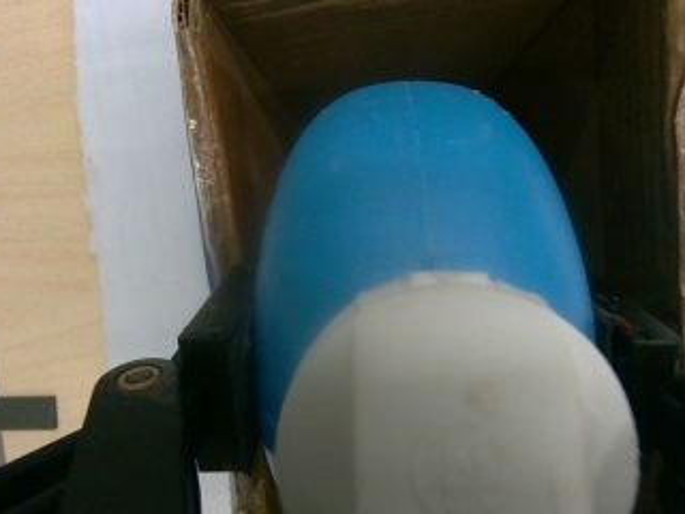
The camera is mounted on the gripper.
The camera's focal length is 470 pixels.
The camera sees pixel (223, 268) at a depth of 8.7 cm.
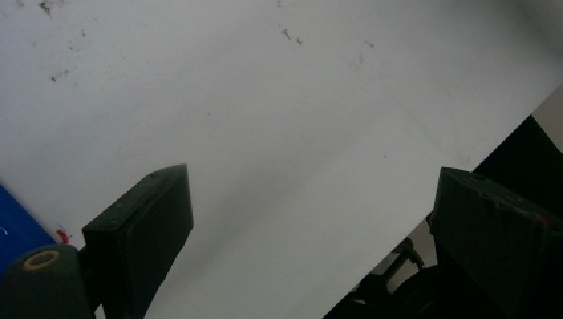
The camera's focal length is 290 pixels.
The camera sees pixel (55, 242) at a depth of 16.2 cm.
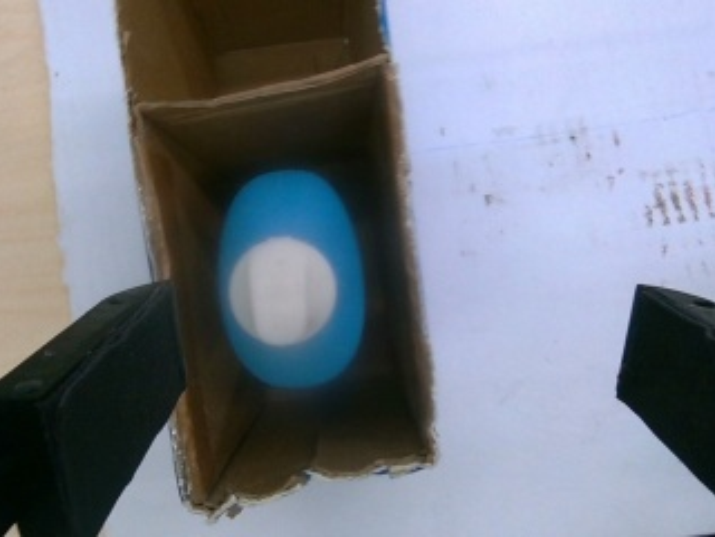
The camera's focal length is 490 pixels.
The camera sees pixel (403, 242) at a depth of 18.6 cm.
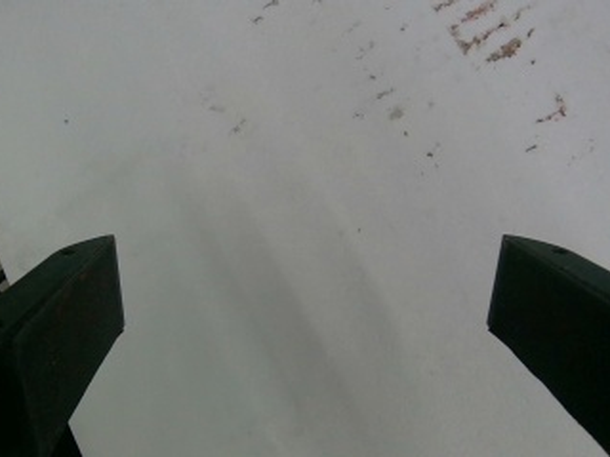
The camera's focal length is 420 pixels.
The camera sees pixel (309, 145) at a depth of 18.0 cm.
